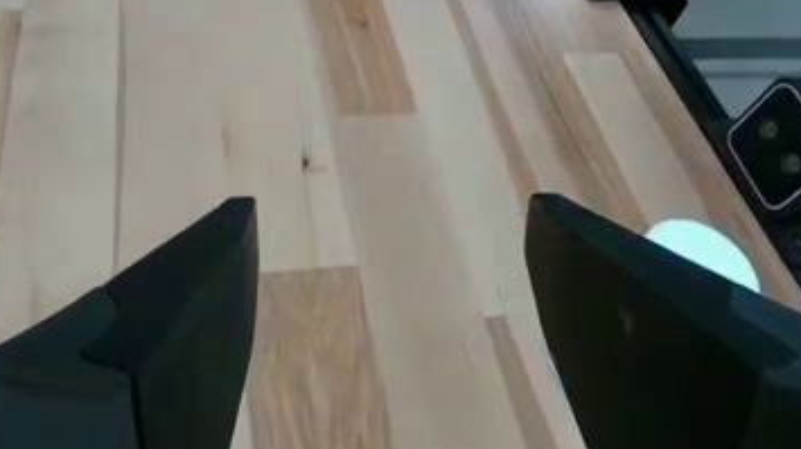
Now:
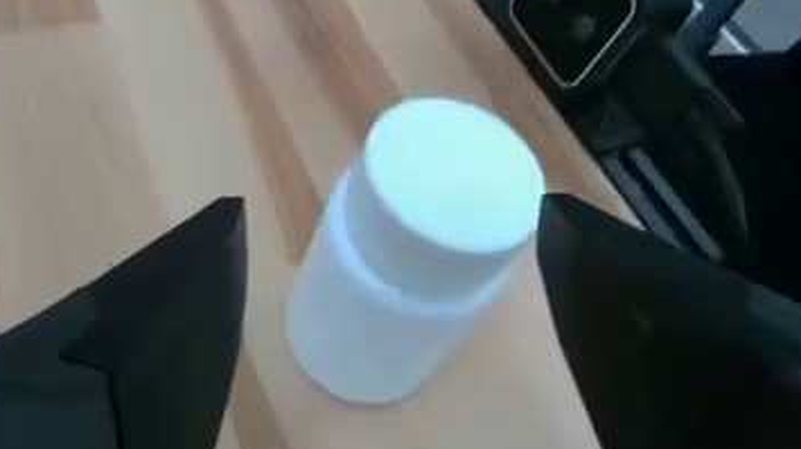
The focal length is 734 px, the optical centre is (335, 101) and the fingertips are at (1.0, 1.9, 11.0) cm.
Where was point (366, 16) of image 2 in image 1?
[608, 128]
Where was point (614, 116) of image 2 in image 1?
out of view
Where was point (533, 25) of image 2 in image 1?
[747, 156]
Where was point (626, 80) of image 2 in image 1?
out of view
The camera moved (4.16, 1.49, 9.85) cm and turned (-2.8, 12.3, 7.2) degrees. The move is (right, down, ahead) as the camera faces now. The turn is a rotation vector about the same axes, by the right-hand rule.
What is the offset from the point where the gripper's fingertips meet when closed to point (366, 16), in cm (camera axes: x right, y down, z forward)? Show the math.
Match in image 1: (608, 128)
Lens distortion: small
With the camera's turn undone = (608, 128) rotated by (2.8, -12.3, -7.2) degrees = (439, 69)
Disparity in x = 439 - 366 = 73 px
Pixels from centre = 439 - 335 = 104 px
Depth = (focal length · move right - pixels from centre · move ahead) / disparity = (734 · 4.16 - 104 · 9.85) / 73 = (3053.44 - 1024.4) / 73 = 2029.04 / 73 = 27.8 cm
Right of the camera = (x - centre x) · depth / focal length = (366 - 335) · 27.8 / 734 = 1.2 cm
Down from the camera = (y - centre y) · depth / focal length = (16 - 101) · 27.8 / 734 = -3.2 cm
Offset = (right, down, depth) - fingertips = (1.2, -3.2, 27.8) - (1.0, 1.9, 11.0) = (0.2, -5.1, 16.8) cm
If I closed now, would that point be between the fingertips? no
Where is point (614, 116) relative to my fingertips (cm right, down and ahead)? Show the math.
Match in image 1: out of view, so can't triangulate
Estimated depth ≈ 24.7 cm
Right of the camera = (x - centre x) · depth / focal length = (614 - 335) · 24.7 / 734 = 9.4 cm
Down from the camera = (y - centre y) · depth / focal length = (116 - 101) · 24.7 / 734 = 0.5 cm
Offset = (right, down, depth) - fingertips = (9.4, 0.5, 24.7) - (1.0, 1.9, 11.0) = (8.4, -1.4, 13.7) cm
If I closed now, would that point be between the fingertips? no
